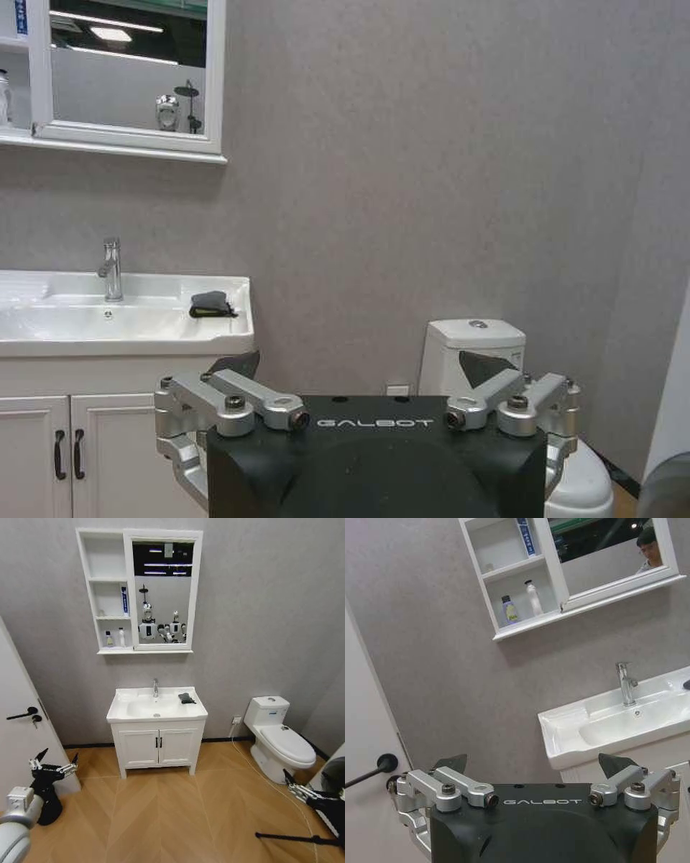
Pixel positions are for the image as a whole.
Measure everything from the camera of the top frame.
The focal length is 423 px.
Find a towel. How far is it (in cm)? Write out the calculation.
Pixel: (212, 304)
Edge pixels: (191, 304), (228, 303)
Apparent size = √((228 − 191)² + (304 − 303)²) = 37 px
Physical size ≈ 8.7 cm
Distance from the camera = focal length × physical size / apparent size = 423 × 8.7 / 37 = 99.5 cm
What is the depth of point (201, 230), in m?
1.141
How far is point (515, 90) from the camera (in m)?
1.181
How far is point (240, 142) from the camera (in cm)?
109.6
